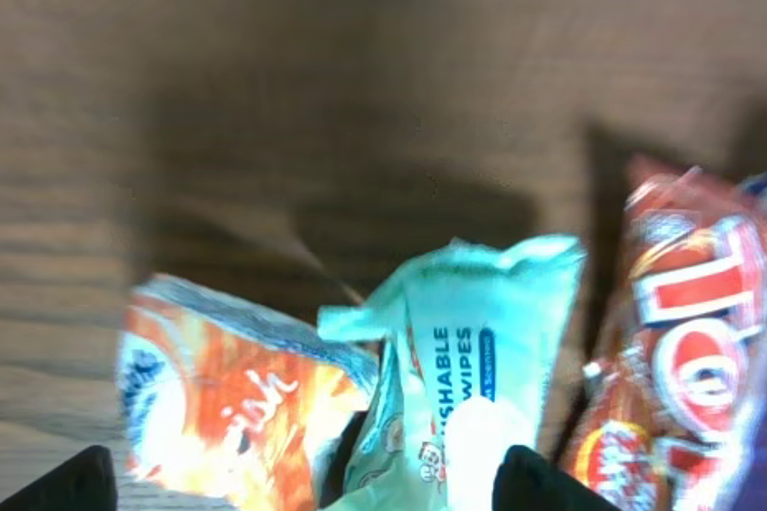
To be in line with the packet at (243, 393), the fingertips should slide 1.5 cm left.
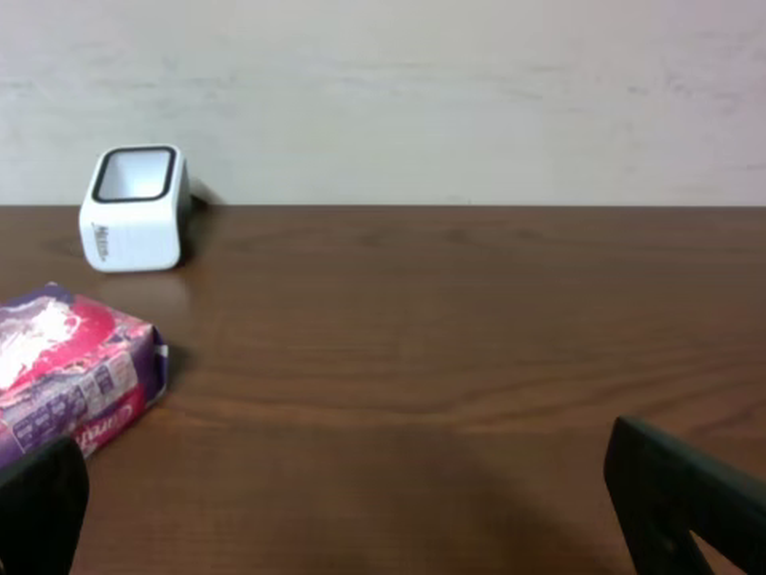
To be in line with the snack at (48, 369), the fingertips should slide 15.8 cm left.
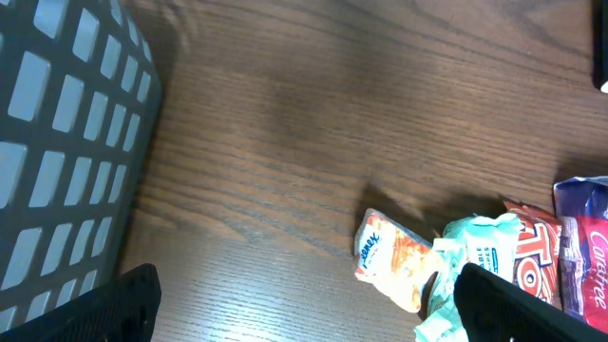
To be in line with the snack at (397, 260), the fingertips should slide 6.4 cm right.
